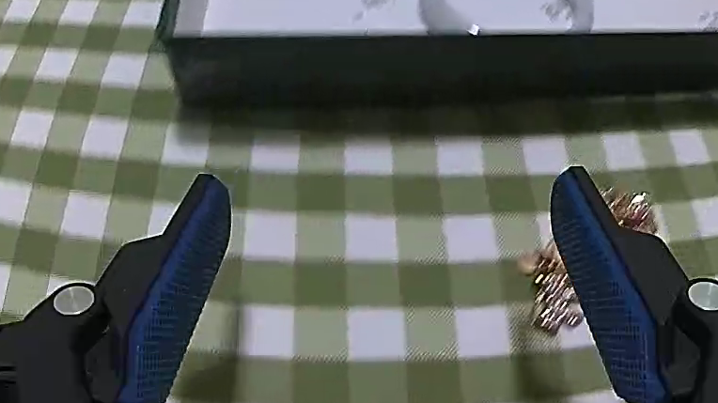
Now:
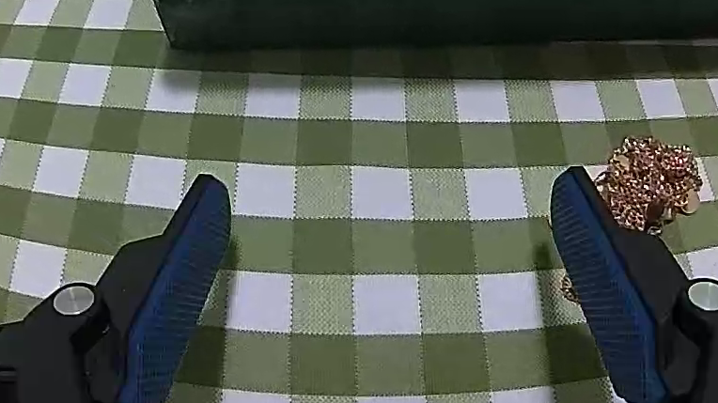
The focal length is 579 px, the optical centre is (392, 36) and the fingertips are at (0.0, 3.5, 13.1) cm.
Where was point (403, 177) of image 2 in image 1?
[390, 223]
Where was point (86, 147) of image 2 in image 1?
[108, 194]
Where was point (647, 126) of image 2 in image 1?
[609, 176]
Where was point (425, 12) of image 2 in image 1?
[411, 79]
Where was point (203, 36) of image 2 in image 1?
[212, 95]
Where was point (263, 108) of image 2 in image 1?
[267, 163]
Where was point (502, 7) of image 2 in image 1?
[479, 74]
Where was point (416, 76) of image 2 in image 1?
[402, 134]
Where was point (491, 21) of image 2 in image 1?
[470, 84]
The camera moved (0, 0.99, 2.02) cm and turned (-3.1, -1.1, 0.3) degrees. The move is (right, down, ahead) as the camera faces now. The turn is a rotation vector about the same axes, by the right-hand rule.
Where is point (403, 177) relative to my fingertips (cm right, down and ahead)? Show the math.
Match in image 1: (390, 223)
Lens distortion: too large to triangulate
Depth ~ 14.1 cm
Right of the camera = (x - centre x) * depth / focal length = (403 - 392) * 14.1 / 579 = 0.3 cm
Down from the camera = (y - centre y) * depth / focal length = (177 - 36) * 14.1 / 579 = 3.4 cm
From the fingertips = (right, down, depth) - fingertips = (0.3, 3.4, 14.1) - (0.0, 3.5, 13.1) = (0.3, -0.1, 1.0) cm
If I closed now, would that point be between the fingertips? maybe
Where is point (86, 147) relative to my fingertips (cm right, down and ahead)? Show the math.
Match in image 1: (108, 194)
Lens distortion: noticeable, but triangulation still works here
Corrected for the turn = (108, 194) rotated by (3.1, 1.1, -0.3) degrees = (126, 161)
Shift in x = 126 - 86 = 40 px
Pixels from centre = 126 - 392 = -266 px
Depth = (focal length * move right - pixels from centre * move ahead) / shift = (579 * 0 - (-266) * 2.02) / 40 = (0 - (-537.32)) / 40 = 537.32 / 40 = 13.4 cm
Right of the camera ~ -8.0 cm
Down from the camera ~ 2.9 cm
From the fingertips = (right, down, depth) - fingertips = (-8.0, 2.9, 13.4) - (0.0, 3.5, 13.1) = (-8.0, -0.6, 0.3) cm
If I closed now, would that point be between the fingertips? no
